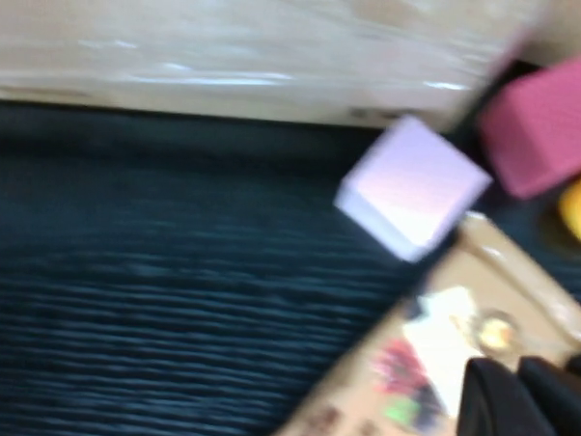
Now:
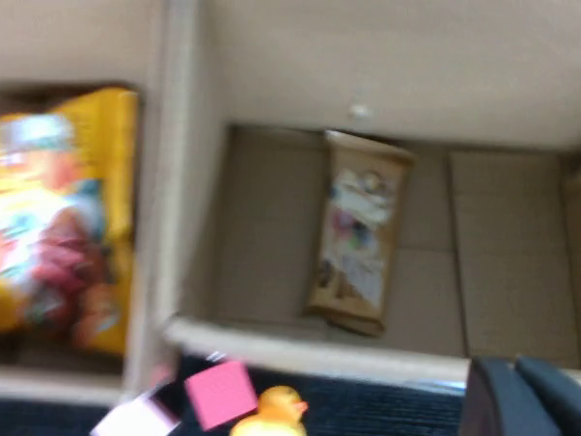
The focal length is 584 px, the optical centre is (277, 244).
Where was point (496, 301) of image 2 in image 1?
out of view
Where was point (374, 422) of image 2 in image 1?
out of view
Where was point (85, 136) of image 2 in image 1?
out of view
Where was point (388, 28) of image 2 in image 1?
out of view
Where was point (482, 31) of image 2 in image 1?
out of view
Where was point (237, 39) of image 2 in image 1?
out of view
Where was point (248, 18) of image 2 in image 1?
out of view
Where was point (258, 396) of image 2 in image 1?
out of view
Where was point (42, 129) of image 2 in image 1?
out of view
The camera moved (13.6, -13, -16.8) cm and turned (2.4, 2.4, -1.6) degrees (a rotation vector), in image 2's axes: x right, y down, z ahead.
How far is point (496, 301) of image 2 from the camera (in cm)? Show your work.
Match in image 1: out of view, so can't triangulate
Depth ~ 44.9 cm
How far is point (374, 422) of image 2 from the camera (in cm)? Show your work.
Match in image 1: out of view, so can't triangulate
Depth ~ 43.3 cm
